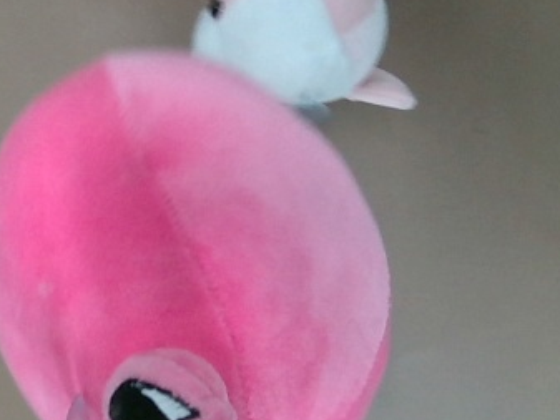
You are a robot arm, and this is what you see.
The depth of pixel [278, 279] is seven inches.
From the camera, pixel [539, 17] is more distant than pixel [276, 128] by fifteen inches.
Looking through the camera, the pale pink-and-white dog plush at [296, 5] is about fourteen inches away.
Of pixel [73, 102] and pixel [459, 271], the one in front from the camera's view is pixel [73, 102].
